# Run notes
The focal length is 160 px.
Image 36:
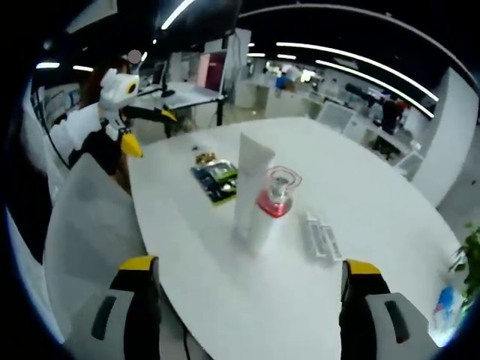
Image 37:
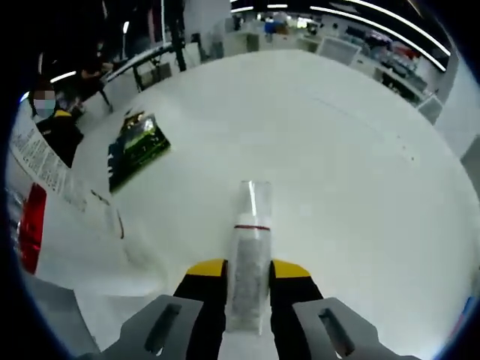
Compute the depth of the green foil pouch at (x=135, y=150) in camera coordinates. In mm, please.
It's roughly 205 mm from the lens.

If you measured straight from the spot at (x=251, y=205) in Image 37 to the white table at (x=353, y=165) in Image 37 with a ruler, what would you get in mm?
~149 mm

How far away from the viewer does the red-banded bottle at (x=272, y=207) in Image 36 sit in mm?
Looks like 188 mm.

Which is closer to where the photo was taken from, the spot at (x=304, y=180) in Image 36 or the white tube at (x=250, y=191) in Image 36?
The white tube at (x=250, y=191) in Image 36 is the nearer one.

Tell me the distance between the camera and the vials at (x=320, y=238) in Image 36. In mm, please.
The depth is 278 mm.

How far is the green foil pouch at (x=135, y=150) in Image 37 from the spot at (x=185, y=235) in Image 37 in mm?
Best guess: 177 mm.

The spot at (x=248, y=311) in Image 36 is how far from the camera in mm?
Looks like 192 mm.

